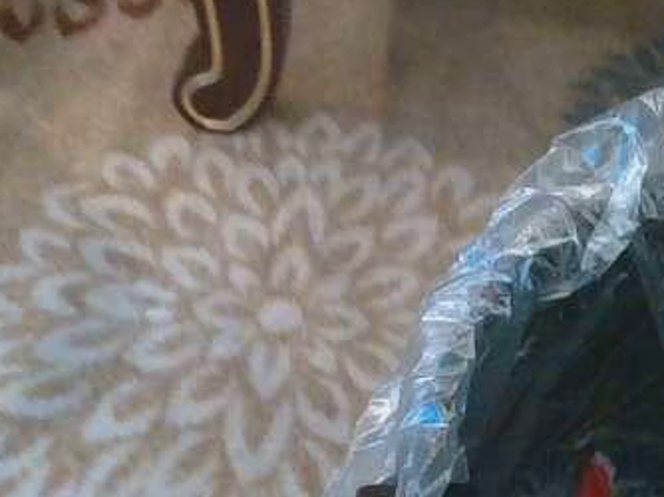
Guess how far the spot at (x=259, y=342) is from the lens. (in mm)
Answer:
That's 567 millimeters.
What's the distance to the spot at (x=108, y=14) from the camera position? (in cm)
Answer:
Depth: 82.1 centimeters.
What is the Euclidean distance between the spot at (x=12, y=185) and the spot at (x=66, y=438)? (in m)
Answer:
Around 0.244 meters, point to point.
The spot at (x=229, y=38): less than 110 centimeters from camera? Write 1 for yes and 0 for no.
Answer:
1
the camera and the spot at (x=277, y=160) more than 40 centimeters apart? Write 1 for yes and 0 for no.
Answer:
1
